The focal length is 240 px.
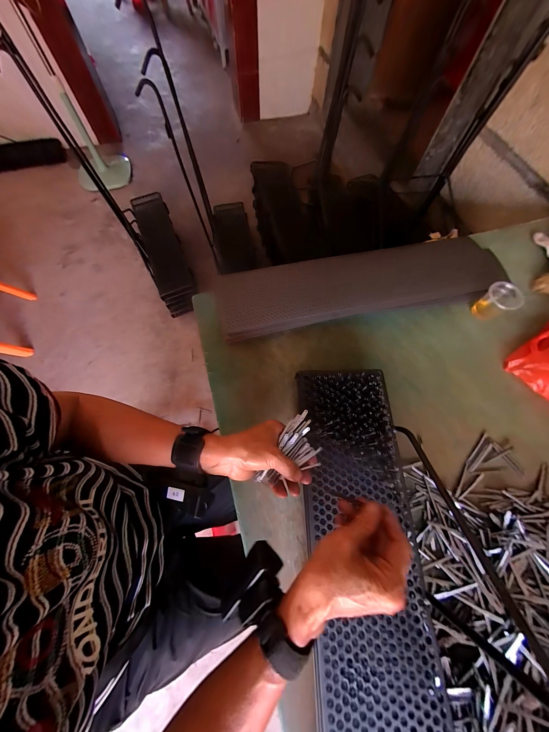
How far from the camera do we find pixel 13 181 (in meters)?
1.335

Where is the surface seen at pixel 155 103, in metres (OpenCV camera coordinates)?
(-0.723, -1.596, 1.461)

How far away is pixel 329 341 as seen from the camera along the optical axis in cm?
50.0

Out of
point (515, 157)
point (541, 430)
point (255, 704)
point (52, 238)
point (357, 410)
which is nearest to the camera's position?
point (255, 704)

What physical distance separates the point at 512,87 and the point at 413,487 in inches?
47.14

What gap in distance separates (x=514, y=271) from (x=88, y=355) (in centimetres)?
151.3

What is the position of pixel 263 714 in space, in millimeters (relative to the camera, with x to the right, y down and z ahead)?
(-9, 284, 196)

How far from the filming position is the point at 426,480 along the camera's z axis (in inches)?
16.03

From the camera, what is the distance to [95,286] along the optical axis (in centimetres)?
118.9

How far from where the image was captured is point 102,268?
1202 mm

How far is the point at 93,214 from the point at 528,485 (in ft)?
6.366

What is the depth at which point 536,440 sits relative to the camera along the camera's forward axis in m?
0.440

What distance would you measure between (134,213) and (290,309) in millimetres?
1049

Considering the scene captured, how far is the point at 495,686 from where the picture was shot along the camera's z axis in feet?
0.950

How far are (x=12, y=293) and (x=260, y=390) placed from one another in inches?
51.99

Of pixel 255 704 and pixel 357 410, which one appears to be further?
pixel 357 410

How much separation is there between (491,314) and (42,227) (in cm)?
196.8

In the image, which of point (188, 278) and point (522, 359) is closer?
point (522, 359)

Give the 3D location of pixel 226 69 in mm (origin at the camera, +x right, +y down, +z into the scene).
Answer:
(-323, -2010, 1628)

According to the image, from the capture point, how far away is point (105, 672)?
27.3 centimetres

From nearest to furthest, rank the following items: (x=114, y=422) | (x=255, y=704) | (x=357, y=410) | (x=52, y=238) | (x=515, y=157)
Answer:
(x=255, y=704), (x=114, y=422), (x=357, y=410), (x=515, y=157), (x=52, y=238)

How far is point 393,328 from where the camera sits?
505 millimetres

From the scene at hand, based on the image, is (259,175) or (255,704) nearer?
(255,704)
